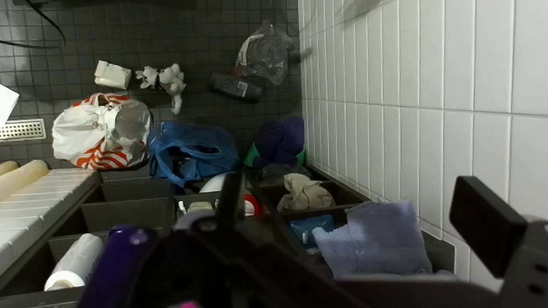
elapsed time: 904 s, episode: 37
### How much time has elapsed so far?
904 seconds

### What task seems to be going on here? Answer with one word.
Sorting

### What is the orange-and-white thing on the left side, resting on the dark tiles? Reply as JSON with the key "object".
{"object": "plastic bag"}

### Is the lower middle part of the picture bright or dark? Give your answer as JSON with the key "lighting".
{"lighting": "dark"}

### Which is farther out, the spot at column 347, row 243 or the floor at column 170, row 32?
floor at column 170, row 32

